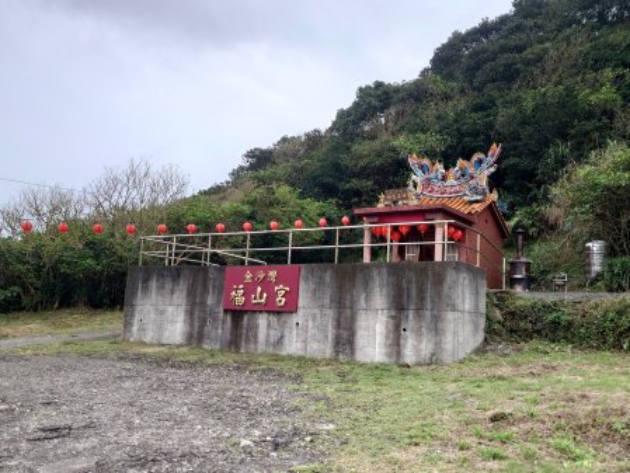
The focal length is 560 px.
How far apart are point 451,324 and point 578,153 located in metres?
18.1

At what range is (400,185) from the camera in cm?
3222

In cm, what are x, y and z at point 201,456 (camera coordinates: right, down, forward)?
(-102, 199, 515)

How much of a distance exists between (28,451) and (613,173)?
15.5 m

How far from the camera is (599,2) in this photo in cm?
3740

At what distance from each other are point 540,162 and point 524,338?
16695 mm

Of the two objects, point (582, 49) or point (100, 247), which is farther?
point (582, 49)

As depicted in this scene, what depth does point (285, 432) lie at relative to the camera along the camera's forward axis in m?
5.95

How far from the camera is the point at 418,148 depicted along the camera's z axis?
31.4m

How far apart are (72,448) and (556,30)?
134 ft

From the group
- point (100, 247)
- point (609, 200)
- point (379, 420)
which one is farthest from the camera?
point (100, 247)

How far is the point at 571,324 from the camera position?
11103 mm

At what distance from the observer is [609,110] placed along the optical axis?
25.4 metres

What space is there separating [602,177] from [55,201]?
21.3 meters

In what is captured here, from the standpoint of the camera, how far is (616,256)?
53.9ft

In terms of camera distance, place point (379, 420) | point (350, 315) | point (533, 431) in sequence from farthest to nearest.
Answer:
point (350, 315) → point (379, 420) → point (533, 431)

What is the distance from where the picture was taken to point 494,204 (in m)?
16.2

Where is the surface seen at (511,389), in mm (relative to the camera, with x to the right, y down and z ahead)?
(2696, 2101, 7531)

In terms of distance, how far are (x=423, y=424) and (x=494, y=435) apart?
2.89 feet

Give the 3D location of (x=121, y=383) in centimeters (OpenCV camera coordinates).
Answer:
(-309, 236, 926)

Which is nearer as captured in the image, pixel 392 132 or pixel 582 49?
pixel 582 49

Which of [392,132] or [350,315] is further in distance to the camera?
[392,132]

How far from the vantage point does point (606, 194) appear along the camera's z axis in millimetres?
15531
